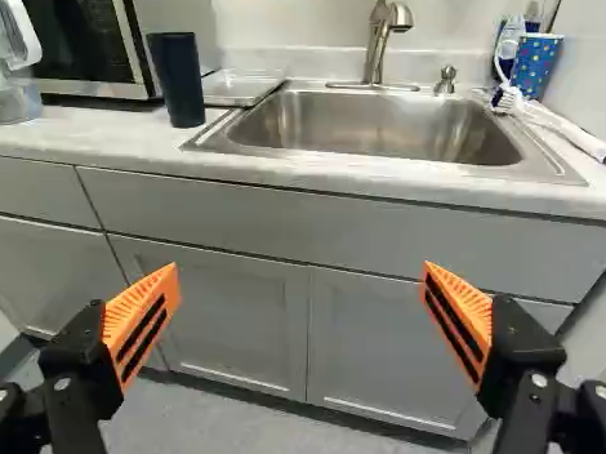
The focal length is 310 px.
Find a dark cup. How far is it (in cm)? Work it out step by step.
Position in the image: (173, 50)
Edges: (160, 82), (200, 75)
Apparent size = sqrt((200 - 160)**2 + (82 - 75)**2) = 41 px
True size ~ 7.2 cm
Distance = focal length * true size / apparent size = 310 * 7.2 / 41 = 54.4 cm
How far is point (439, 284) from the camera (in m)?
0.157
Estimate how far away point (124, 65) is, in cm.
63.1
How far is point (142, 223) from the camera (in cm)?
59.3
